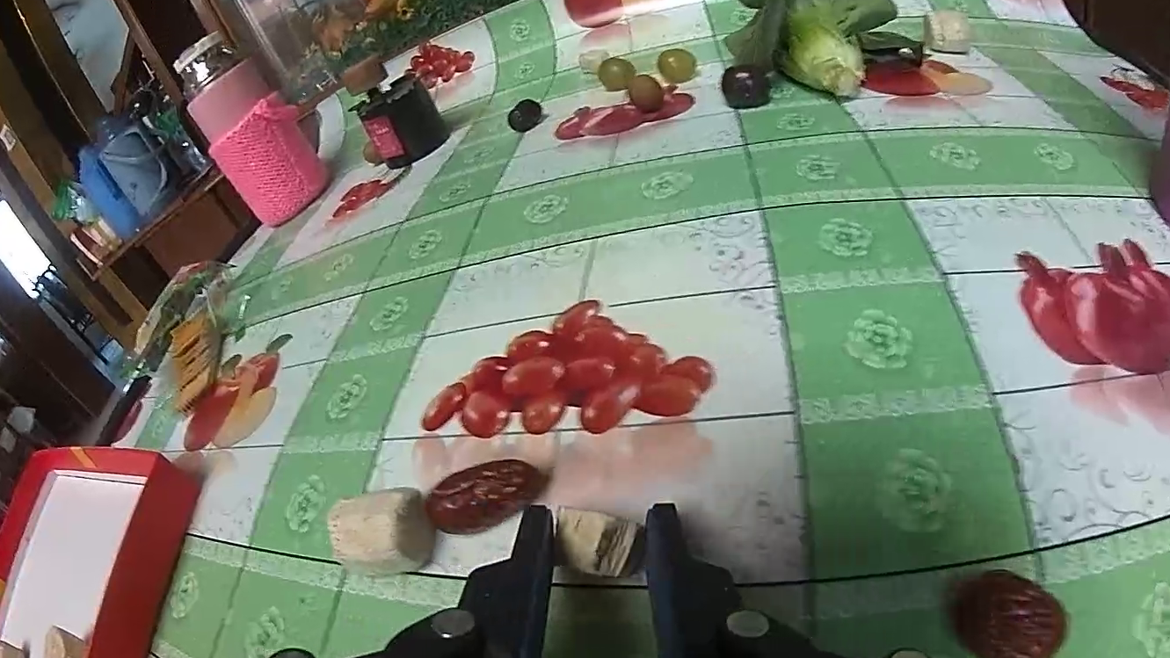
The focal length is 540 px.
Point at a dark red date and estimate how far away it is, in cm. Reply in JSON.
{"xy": [483, 495], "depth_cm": 13.6}
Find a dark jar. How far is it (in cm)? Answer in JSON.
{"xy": [402, 120], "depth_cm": 34.3}
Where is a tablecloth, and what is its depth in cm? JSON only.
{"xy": [866, 230], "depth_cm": 17.1}
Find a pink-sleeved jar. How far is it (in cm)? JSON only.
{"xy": [264, 147], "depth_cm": 34.9}
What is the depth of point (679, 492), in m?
0.134
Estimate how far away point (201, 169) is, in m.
1.144
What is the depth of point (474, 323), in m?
0.204
